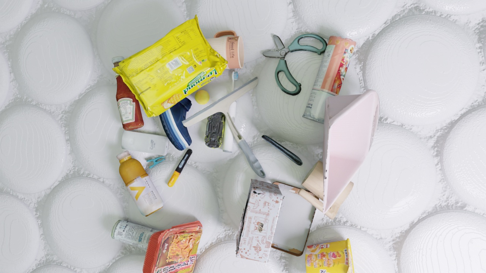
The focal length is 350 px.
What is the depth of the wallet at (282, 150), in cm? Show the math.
Edge pixels: (264, 134), (302, 164)
True size ≈ 12.4 cm
Size in pixels = √((302 - 264)² + (164 - 134)²) = 48 px
Depth = focal length · true size / size in pixels = 350 · 12.4 / 48 = 90.4 cm
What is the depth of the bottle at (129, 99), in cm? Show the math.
Edge pixels: (116, 56), (134, 129)
True size ≈ 21.1 cm
Size in pixels = √((134 - 116)² + (129 - 56)²) = 75 px
Depth = focal length · true size / size in pixels = 350 · 21.1 / 75 = 98.5 cm
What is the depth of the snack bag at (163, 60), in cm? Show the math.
Edge pixels: (132, 93), (209, 43)
True size ≈ 22.4 cm
Size in pixels = √((209 - 132)² + (93 - 43)²) = 92 px
Depth = focal length · true size / size in pixels = 350 · 22.4 / 92 = 85.2 cm
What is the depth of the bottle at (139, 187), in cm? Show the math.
Edge pixels: (122, 152), (154, 212)
True size ≈ 19.0 cm
Size in pixels = √((154 - 122)² + (212 - 152)²) = 68 px
Depth = focal length · true size / size in pixels = 350 · 19.0 / 68 = 97.8 cm
